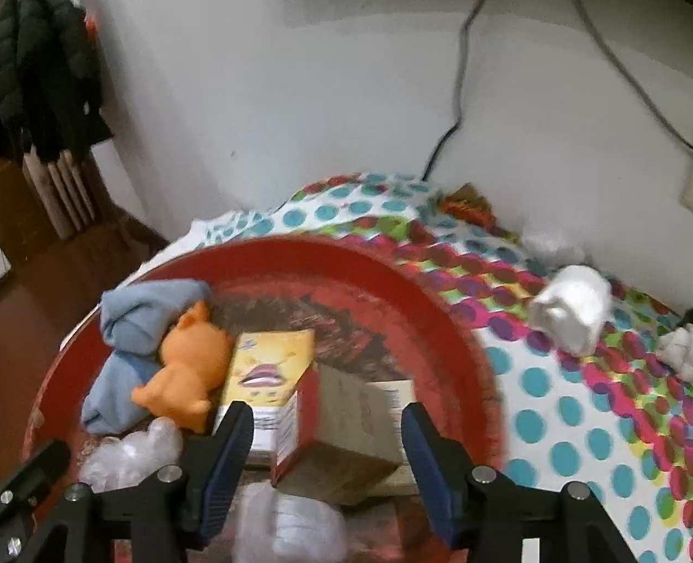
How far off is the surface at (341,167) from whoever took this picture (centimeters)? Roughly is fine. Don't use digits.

forty-nine centimetres

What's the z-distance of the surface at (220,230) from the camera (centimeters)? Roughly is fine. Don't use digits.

sixty-seven centimetres

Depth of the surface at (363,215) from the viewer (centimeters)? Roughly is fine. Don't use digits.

thirty-five centimetres

